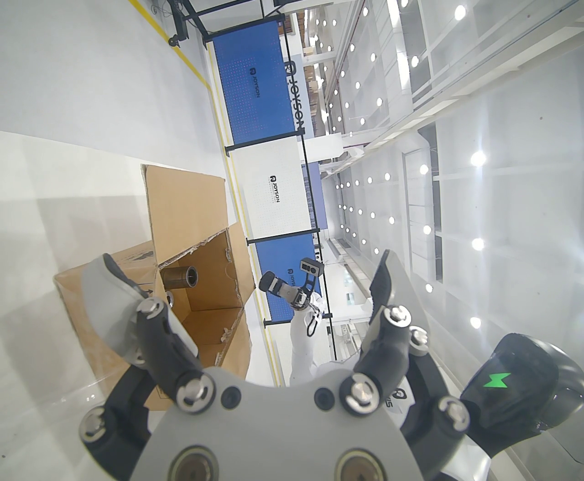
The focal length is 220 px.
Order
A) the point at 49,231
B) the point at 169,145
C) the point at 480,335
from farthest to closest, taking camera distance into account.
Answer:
the point at 480,335 → the point at 169,145 → the point at 49,231

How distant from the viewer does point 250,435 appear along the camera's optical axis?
0.05 metres

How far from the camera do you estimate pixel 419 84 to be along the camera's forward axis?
162.96 inches

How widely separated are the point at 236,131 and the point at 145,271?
3272 mm

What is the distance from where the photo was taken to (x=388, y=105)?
4.94 metres

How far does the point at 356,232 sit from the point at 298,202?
4.93m

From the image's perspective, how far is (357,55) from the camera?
212.49 inches

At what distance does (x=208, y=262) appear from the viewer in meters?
0.58

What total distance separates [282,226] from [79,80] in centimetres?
260.2

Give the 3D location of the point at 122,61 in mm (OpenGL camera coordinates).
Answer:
(-1009, 1186, -1305)

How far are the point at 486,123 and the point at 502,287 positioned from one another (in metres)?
2.77

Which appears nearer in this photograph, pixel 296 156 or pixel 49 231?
pixel 49 231

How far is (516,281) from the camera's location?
3188mm

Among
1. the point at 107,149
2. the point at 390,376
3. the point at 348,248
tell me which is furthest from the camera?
the point at 348,248

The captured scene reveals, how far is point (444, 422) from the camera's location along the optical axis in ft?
0.20

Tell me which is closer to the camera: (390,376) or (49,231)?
(390,376)

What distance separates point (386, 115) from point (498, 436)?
623.5 centimetres

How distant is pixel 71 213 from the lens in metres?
0.32

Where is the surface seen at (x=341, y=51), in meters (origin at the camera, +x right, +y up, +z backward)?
(1.629, 5.029, -5.406)

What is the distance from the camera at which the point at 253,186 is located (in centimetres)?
317.8

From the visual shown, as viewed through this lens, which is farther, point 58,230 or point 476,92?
point 476,92

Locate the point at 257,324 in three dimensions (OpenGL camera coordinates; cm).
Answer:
(-35.6, -134.5, -363.5)

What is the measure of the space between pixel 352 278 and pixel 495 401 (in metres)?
6.38
